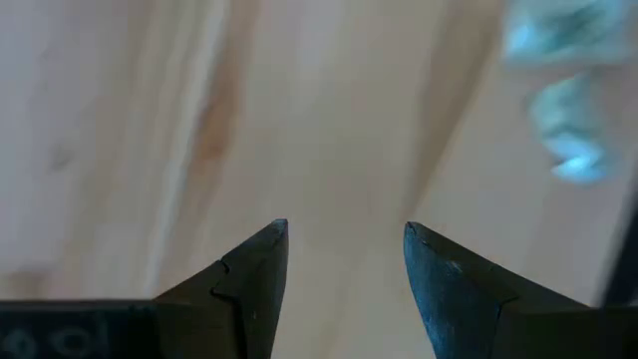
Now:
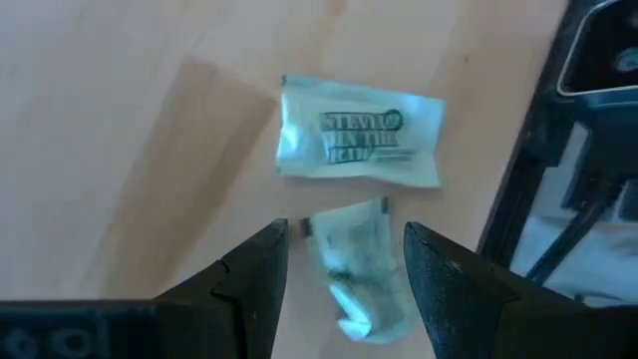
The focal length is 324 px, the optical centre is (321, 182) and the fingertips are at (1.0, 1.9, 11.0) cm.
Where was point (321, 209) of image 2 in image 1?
[544, 86]
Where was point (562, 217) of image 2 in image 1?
out of view
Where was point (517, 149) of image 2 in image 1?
out of view
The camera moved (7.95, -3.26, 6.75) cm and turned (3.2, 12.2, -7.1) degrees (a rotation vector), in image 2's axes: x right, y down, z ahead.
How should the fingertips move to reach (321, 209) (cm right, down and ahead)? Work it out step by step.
Match in image 1: (544, 86)
Lens distortion: small
Without the rotation = (544, 86) rotated by (-3.2, -12.2, 7.1) degrees = (460, 136)
Shift in x = 460 − 321 = 139 px
Pixels from centre = 460 − 321 = 139 px
Depth = (focal length × move right − pixels from centre × move ahead) ÷ shift = (324 × 7.95 − 139 × 6.75) ÷ 139 = (2575.8 − 938.25) ÷ 139 = 1637.55 ÷ 139 = 11.8 cm
Right of the camera = (x − centre x) × depth ÷ focal length = (321 − 321) × 11.8 ÷ 324 = 0.0 cm
Down from the camera = (y − centre y) × depth ÷ focal length = (209 − 182) × 11.8 ÷ 324 = 1.0 cm
Offset = (right, down, depth) − fingertips = (0.0, 1.0, 11.8) − (1.0, 1.9, 11.0) = (-1.0, -0.9, 0.8) cm
If I closed now, would that point be between the fingertips? maybe
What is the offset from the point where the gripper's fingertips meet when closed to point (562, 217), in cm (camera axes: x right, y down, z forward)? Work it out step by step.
Match in image 1: out of view, so can't triangulate
Depth ≈ 13.9 cm
Right of the camera ≈ 10.5 cm
Down from the camera ≈ 1.6 cm
Offset = (right, down, depth) − fingertips = (10.5, 1.6, 13.9) − (1.0, 1.9, 11.0) = (9.5, -0.3, 2.9) cm
If I closed now, would that point be between the fingertips? no
